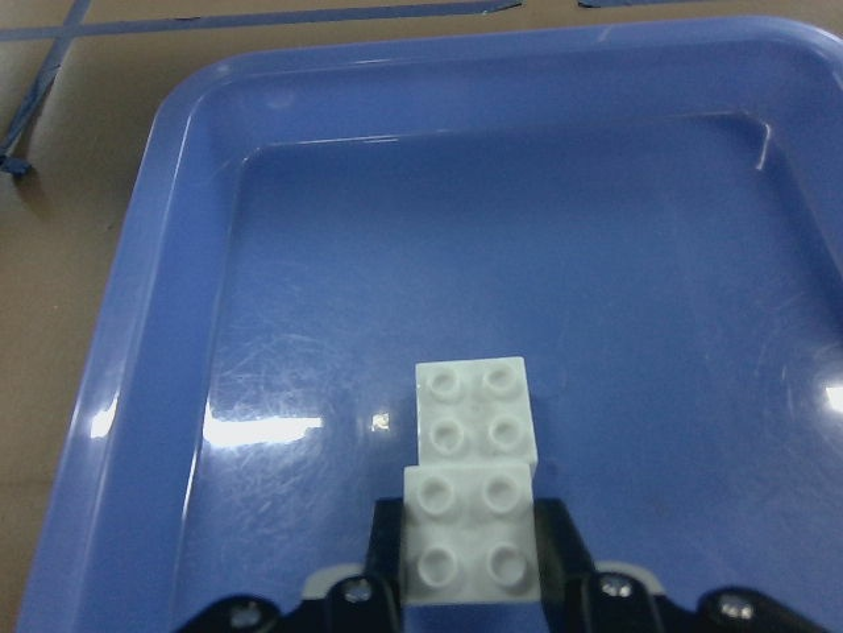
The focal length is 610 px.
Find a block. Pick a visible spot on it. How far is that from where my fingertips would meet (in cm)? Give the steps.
Where the fingertips would meet: pixel (469, 537), depth ~ 16.0 cm
Block: pixel (469, 533), depth ~ 14.7 cm
Ahead = object depth - fingertip depth = 14.7 - 16.0 = -1.3 cm
Right of the fingertips ~ -0.1 cm
Down from the fingertips ~ -0.6 cm
Total distance = sqrt(ahead**2 + right**2 + down**2) = sqrt((-1.3)**2 + (-0.1)**2 + (-0.6)**2) = 1.4 cm
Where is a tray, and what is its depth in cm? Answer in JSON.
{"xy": [603, 205], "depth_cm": 23.3}
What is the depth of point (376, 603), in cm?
11.0
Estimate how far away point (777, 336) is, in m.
0.199
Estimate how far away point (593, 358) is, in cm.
19.9
